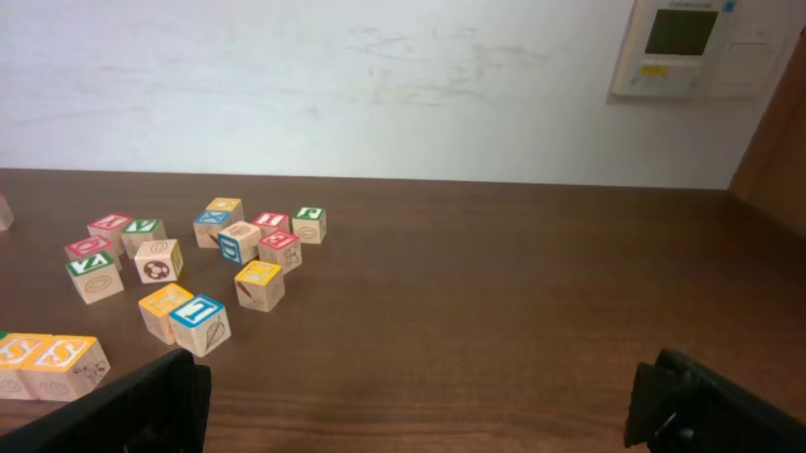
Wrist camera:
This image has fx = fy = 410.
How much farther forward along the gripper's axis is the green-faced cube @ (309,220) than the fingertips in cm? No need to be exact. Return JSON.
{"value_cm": 33}
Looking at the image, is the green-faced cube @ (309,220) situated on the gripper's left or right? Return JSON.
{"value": "left"}
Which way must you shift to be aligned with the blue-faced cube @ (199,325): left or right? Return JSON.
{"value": "left"}
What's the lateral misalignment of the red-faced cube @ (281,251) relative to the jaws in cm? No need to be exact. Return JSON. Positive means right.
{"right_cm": -12}
